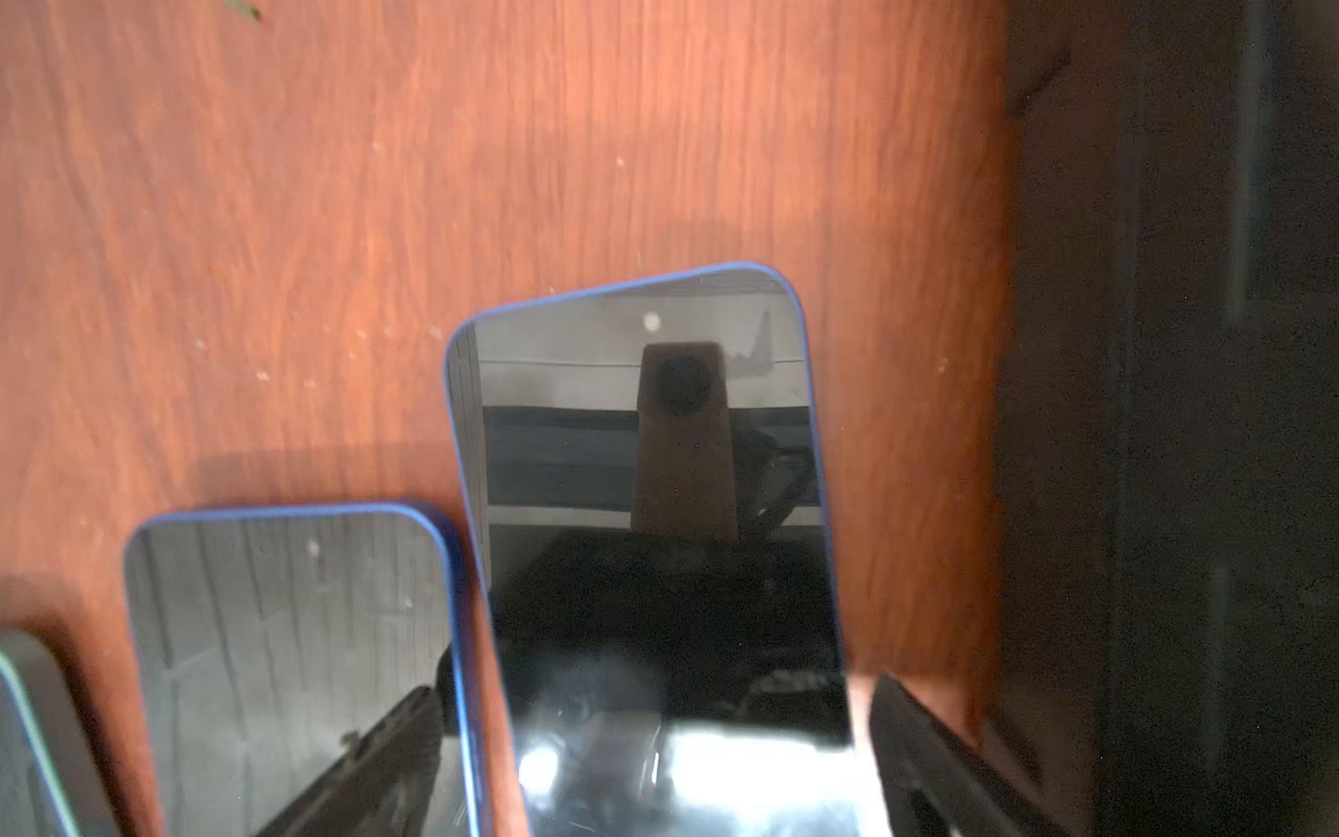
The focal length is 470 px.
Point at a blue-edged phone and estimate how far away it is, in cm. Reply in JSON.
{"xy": [295, 620], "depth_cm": 11.0}
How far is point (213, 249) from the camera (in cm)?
11.0
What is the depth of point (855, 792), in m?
0.108
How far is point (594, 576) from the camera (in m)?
0.106
